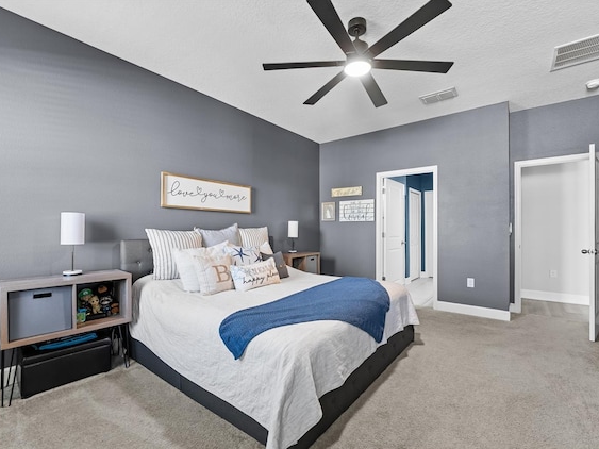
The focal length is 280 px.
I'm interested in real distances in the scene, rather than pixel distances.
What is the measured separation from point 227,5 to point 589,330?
4.64 meters

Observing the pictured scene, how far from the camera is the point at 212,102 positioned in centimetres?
359

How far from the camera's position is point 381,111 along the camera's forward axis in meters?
3.94

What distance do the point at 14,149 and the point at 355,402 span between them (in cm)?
317

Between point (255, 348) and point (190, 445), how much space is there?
67 centimetres

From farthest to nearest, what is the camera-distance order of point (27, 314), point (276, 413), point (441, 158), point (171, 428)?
point (441, 158)
point (27, 314)
point (171, 428)
point (276, 413)

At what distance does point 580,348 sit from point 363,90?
3521 millimetres

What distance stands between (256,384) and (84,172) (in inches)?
95.2

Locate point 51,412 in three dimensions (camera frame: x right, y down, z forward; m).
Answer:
(-1.60, 1.21, 1.86)

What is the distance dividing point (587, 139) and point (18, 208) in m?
6.03

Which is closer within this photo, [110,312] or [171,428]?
[171,428]

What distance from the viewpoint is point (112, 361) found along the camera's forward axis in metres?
2.53

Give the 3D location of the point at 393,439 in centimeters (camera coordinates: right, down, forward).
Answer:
(52, 120, 155)

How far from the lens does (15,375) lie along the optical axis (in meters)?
2.17

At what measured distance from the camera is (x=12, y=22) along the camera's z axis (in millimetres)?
2253

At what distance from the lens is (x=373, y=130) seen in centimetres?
474

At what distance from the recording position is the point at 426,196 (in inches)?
274

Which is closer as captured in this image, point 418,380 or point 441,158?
point 418,380

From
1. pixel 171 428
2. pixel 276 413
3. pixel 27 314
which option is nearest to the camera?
pixel 276 413

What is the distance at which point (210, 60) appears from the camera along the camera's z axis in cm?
280

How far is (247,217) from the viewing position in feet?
13.3

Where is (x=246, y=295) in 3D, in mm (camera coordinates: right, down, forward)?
(-429, 575, 2304)

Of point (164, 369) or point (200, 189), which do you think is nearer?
point (164, 369)
